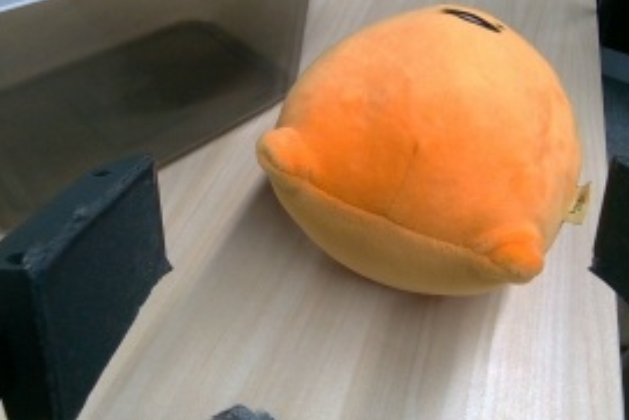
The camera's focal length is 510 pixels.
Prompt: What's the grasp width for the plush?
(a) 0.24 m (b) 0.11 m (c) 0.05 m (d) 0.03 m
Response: b

